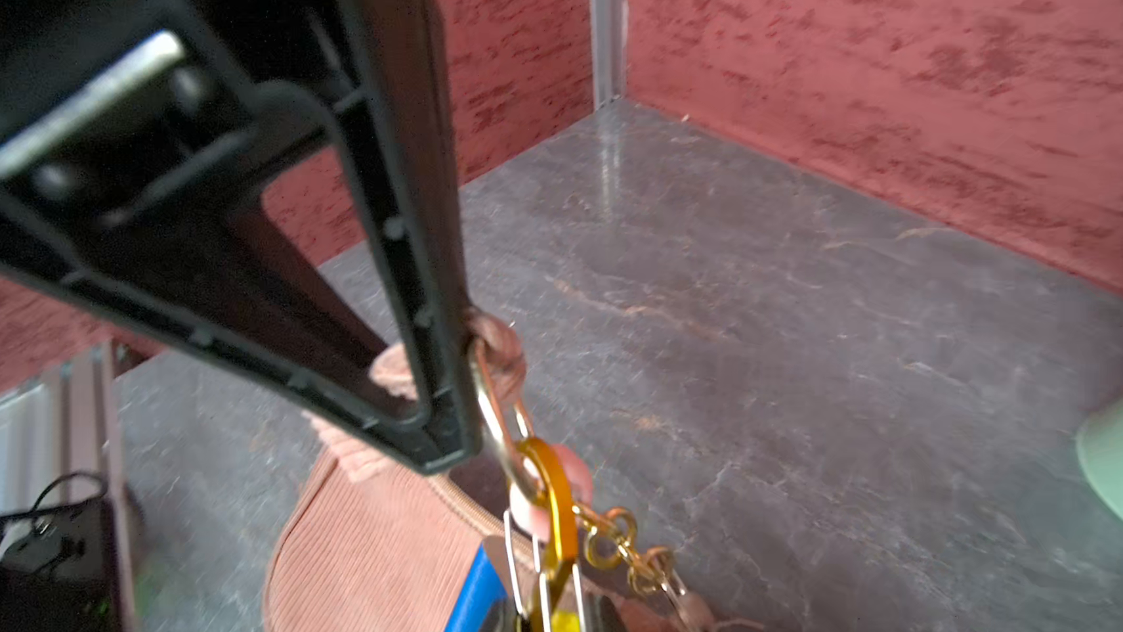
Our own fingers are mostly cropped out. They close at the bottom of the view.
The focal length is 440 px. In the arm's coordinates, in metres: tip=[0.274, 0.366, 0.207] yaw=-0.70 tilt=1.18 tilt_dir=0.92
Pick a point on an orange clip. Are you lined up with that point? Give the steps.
Orange clip: at (556, 503)
Spot straight below the gripper: (547, 623)
Offset right in the picture ≈ 0.004 m
Offset up in the picture ≈ 0.015 m
Picture right, in the arm's axes = (cos(yaw), sin(yaw)) = (cos(-0.70), sin(-0.70)) = (0.765, -0.644)
Picture up, in the arm's axes = (-sin(yaw), cos(yaw)) = (0.644, 0.765)
Move = offset right * picture right + offset up * picture up = 0.004 * (0.765, -0.644) + 0.015 * (0.644, 0.765) = (0.013, 0.009) m
Target = tip + move = (0.274, 0.366) + (0.013, 0.009) = (0.287, 0.375) m
Length of the move = sqrt(0.013^2 + 0.009^2) = 0.016 m
Lined up (within 0.02 m)? 0.016 < 0.02, so yes
